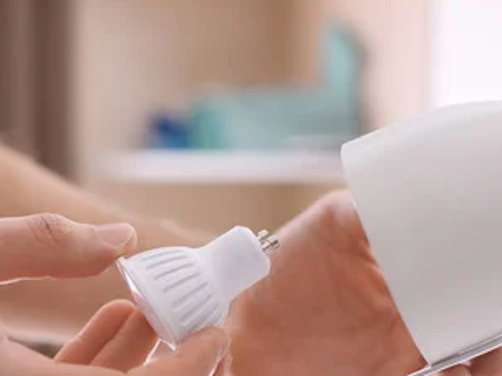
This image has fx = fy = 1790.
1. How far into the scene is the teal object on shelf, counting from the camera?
~1869 millimeters
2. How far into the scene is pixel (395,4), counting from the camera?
~1889 millimeters
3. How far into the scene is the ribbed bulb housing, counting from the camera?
~661 millimeters
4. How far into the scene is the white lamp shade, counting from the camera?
~631 millimeters
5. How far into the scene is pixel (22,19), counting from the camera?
~1815 millimeters
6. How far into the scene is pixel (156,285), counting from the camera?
~652 millimeters
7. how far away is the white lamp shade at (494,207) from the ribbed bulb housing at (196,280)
~112 millimeters
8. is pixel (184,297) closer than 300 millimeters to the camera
no
